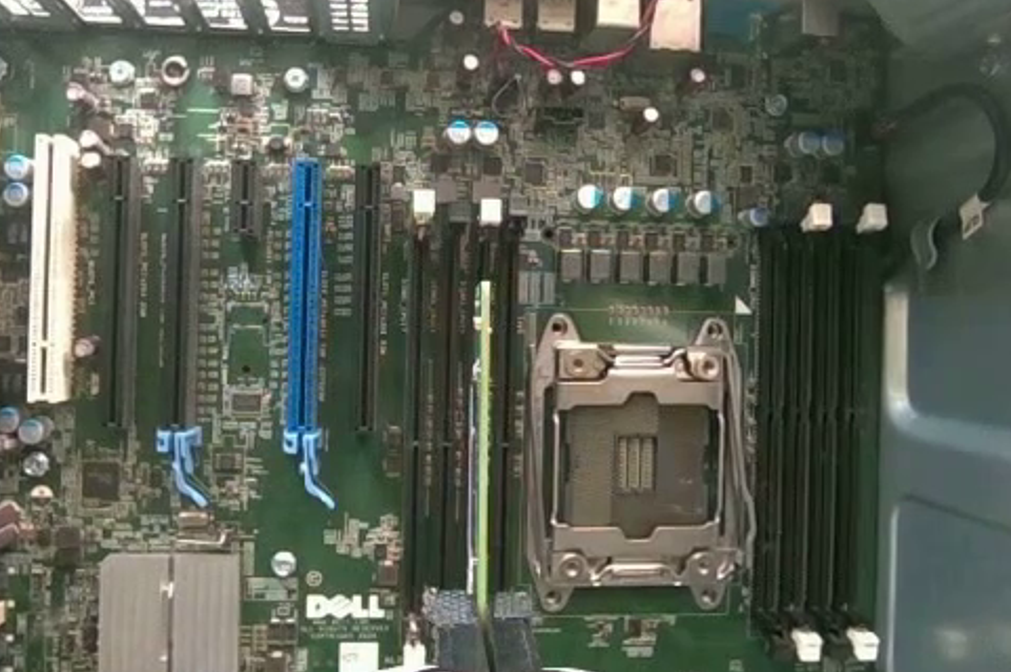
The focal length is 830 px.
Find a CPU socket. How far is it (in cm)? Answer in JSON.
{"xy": [633, 452], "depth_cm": 28.8}
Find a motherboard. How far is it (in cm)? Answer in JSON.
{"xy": [352, 332], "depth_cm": 28.2}
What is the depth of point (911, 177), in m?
0.284
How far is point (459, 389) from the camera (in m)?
0.283
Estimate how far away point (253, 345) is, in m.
0.281
